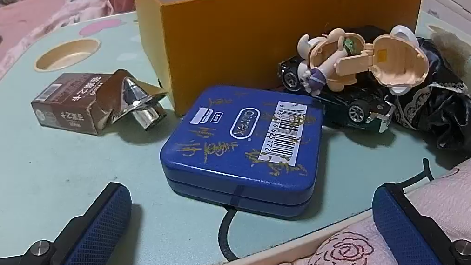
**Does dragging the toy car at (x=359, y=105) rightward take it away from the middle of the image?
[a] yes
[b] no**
a

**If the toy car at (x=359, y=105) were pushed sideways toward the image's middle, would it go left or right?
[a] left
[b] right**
a

